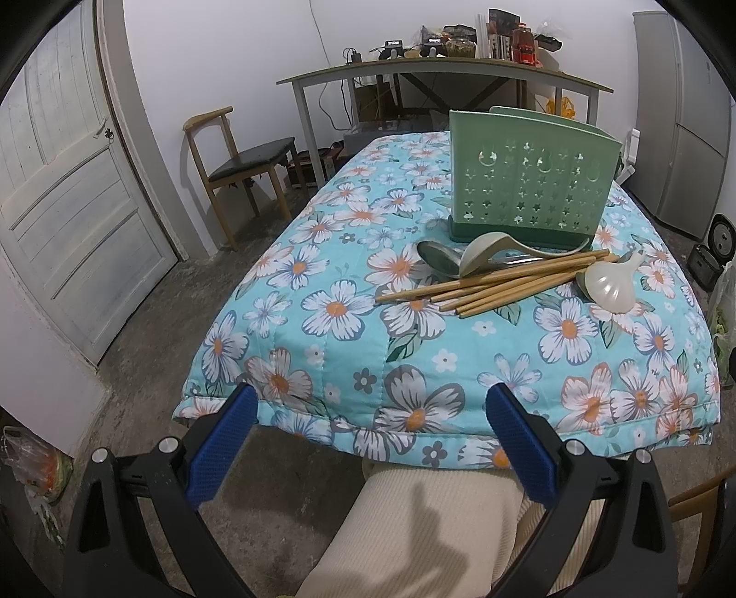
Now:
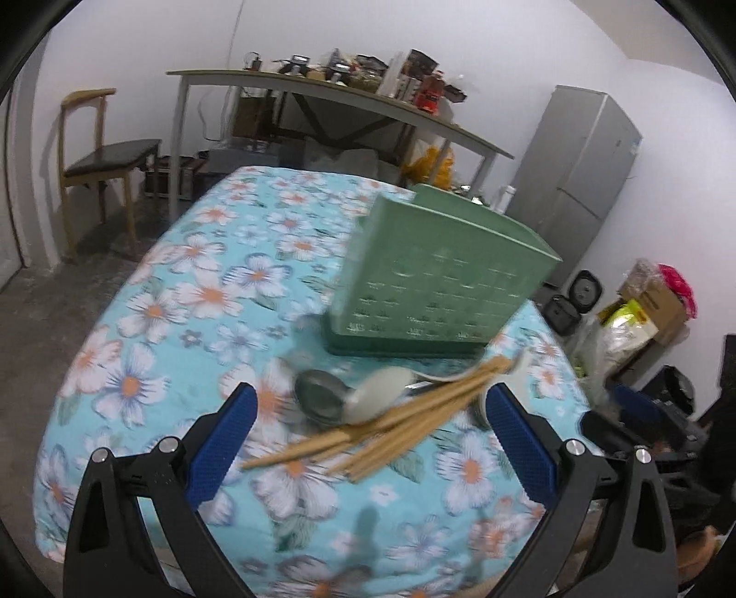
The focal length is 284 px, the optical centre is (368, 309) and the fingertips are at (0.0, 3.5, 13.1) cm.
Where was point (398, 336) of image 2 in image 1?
[504, 223]
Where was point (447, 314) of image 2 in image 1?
[540, 200]
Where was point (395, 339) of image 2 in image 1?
[503, 226]
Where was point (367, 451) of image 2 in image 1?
[475, 297]
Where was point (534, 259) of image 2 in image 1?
[597, 142]
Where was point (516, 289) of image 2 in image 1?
[591, 173]
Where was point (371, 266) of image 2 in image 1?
[462, 161]
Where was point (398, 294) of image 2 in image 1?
[491, 182]
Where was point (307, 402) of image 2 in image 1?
[430, 264]
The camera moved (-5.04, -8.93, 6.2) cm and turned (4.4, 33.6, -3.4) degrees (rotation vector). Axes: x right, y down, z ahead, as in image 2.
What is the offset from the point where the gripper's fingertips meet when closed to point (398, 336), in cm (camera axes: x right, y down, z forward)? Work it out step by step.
Match in image 1: (504, 223)
Lens distortion: too large to triangulate
Estimated depth ~ 24.9 cm
Right of the camera = (x - centre x) * depth / focal length = (398 - 368) * 24.9 / 284 = 2.6 cm
Down from the camera = (y - centre y) * depth / focal length = (336 - 309) * 24.9 / 284 = 2.4 cm
From the fingertips = (right, down, depth) - fingertips = (2.6, 2.4, 24.9) - (0.0, 3.5, 13.1) = (2.6, -1.1, 11.8) cm
Between the fingers? no
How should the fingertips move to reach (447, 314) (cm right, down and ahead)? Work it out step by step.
Match in image 1: (540, 200)
Lens distortion: too large to triangulate
Estimated depth ~ 24.4 cm
Right of the camera ~ 7.1 cm
Down from the camera ~ 0.4 cm
From the fingertips = (right, down, depth) - fingertips = (7.1, 0.4, 24.4) - (0.0, 3.5, 13.1) = (7.1, -3.1, 11.3) cm
Between the fingers? no
